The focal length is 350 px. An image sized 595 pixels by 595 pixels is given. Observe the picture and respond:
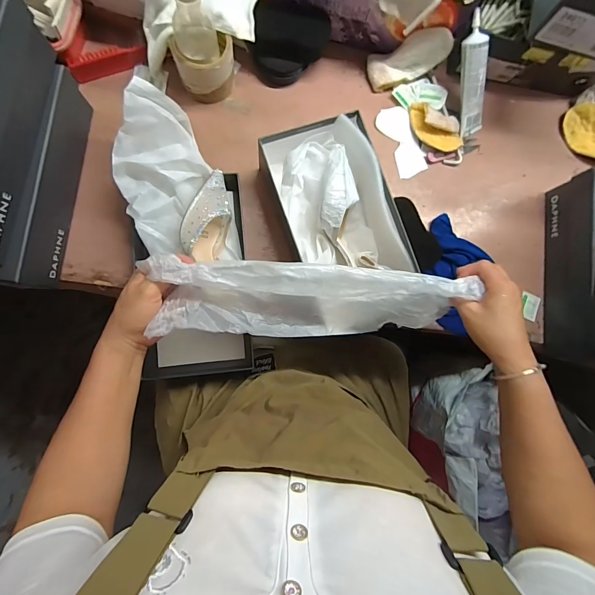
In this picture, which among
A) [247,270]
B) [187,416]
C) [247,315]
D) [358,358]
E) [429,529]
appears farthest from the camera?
[358,358]

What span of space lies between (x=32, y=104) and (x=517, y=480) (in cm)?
72.3

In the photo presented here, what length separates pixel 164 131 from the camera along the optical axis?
473 mm

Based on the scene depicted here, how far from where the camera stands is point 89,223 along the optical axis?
0.559 meters

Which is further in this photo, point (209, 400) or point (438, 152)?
point (438, 152)

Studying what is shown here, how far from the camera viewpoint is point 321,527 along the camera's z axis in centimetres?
25.0

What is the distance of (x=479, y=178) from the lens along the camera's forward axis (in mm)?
627

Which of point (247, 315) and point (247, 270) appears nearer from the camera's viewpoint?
point (247, 270)

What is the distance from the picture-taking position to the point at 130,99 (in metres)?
0.450

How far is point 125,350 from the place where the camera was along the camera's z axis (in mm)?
400

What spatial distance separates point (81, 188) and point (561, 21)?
0.716 metres

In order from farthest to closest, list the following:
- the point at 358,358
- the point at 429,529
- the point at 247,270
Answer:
the point at 358,358 → the point at 247,270 → the point at 429,529

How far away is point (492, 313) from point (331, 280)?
18.1 cm

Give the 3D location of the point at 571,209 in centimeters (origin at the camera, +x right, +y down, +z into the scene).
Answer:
(44.5, -14.2, 56.9)

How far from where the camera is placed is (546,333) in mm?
601

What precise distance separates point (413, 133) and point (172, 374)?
571 millimetres

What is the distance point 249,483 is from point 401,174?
0.533m

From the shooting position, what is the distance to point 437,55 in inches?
22.70

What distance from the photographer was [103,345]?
1.292 feet

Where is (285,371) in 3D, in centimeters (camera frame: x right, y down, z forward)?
(-1.7, 10.9, 51.6)

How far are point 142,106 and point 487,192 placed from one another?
569 mm

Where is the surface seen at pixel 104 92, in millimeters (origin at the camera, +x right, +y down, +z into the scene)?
(-346, -367, 629)
